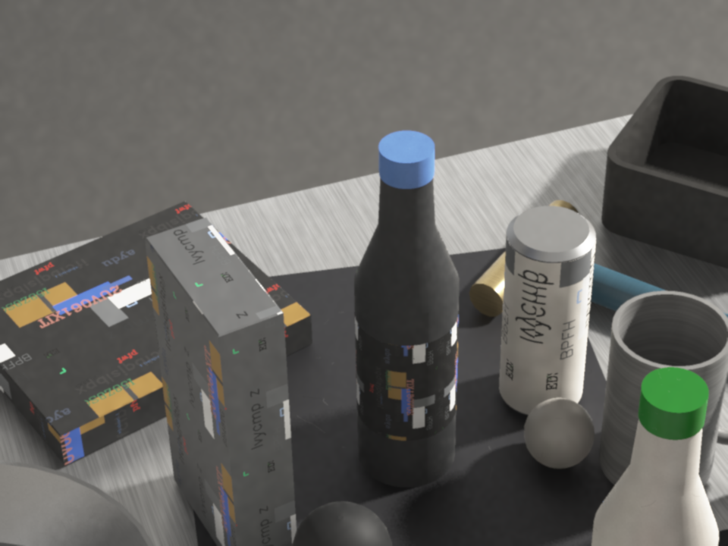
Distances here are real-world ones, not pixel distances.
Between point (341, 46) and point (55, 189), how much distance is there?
24.41 inches

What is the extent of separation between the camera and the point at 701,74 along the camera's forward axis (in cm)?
300.0

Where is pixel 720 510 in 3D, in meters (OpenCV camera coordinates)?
(0.212, 0.142, 1.028)

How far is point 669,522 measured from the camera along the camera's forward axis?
0.800m

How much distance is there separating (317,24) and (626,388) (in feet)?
7.318

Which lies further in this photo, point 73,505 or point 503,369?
point 503,369

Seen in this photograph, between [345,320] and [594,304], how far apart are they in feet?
0.559

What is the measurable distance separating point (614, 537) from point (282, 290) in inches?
15.45

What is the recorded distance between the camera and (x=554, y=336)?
3.415 feet

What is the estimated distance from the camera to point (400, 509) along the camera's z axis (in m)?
1.031

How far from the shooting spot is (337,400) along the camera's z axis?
1.105 m

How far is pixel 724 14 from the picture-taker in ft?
10.344

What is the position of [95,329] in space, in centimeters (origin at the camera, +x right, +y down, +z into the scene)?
(-17.5, 3.7, 112.1)

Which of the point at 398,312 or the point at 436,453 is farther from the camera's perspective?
the point at 436,453

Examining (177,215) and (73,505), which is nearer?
(73,505)

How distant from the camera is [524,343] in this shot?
3.445 feet

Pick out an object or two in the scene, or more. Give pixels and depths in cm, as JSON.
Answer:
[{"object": "ball", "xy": [559, 433], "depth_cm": 102.7}, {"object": "bottle", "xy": [406, 325], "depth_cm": 96.2}]

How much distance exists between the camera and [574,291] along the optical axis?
102.3 centimetres
